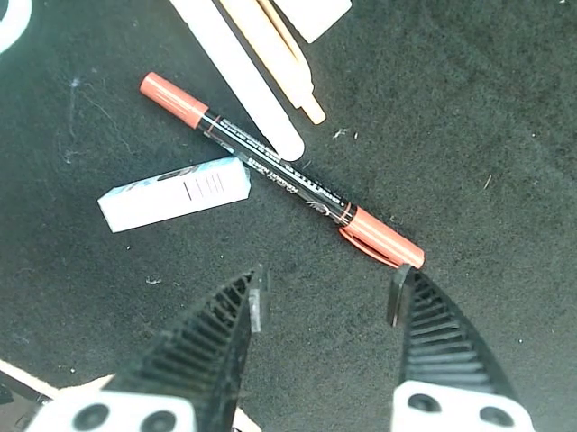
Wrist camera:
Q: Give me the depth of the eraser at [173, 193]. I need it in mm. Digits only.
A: 178
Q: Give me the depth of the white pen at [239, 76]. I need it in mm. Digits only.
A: 171
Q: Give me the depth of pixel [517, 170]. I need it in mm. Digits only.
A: 191
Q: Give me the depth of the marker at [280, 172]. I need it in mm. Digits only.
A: 184
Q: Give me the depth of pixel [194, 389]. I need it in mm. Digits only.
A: 85
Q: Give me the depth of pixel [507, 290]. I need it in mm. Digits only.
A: 214
